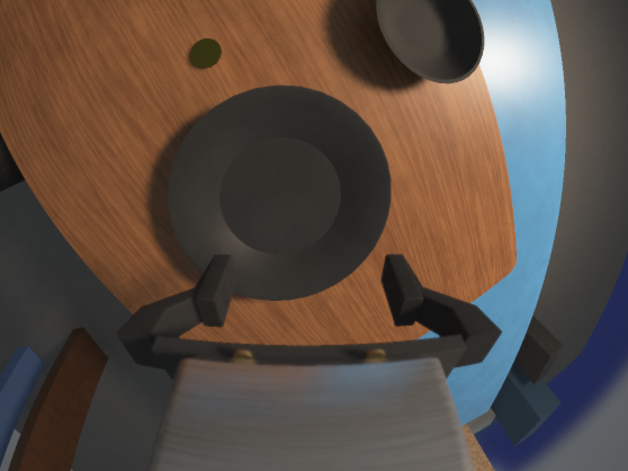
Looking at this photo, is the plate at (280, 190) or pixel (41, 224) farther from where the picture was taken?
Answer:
Pixel (41, 224), it's more distant.
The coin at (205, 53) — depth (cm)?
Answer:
Somewhere near 14.8 cm.
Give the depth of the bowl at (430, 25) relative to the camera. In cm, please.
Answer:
16.0 cm.
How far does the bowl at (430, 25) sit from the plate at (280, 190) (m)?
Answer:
Around 0.179 m.
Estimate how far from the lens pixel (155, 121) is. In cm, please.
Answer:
The depth is 16.1 cm.
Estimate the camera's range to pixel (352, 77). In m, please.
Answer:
It's 0.175 m away.
